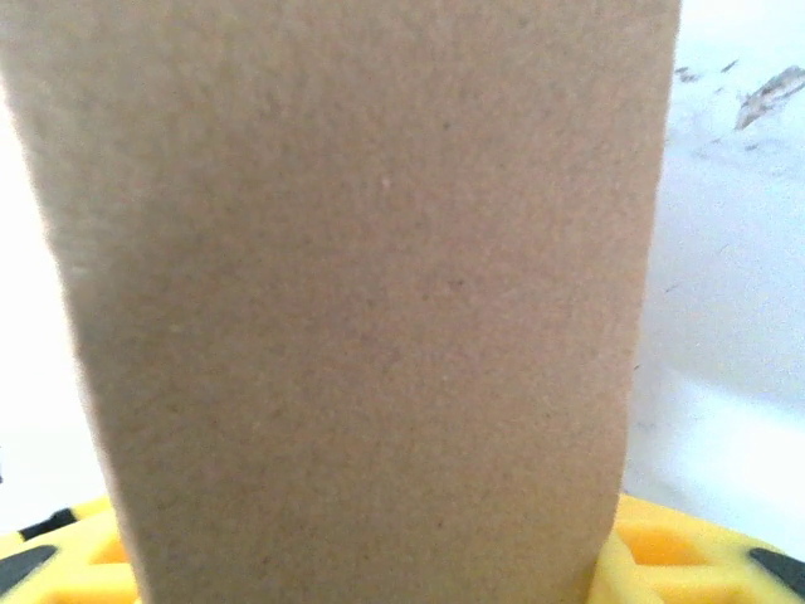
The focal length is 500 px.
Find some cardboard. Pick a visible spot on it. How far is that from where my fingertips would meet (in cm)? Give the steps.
Where the fingertips would meet: at (405, 497), depth ≈ 9.3 cm
Cardboard: at (350, 225), depth ≈ 4.5 cm
Forward = object depth − fingertip depth = 4.5 − 9.3 = -4.8 cm
Right of the fingertips ≈ -0.5 cm
Down from the fingertips ≈ -4.3 cm
Straight-line distance = √(forward² + right² + down²) = √((-4.8)² + (-0.5)² + (-4.3)²) = 6.5 cm
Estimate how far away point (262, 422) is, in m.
0.05
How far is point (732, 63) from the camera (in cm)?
9.0
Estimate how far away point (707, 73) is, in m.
0.09
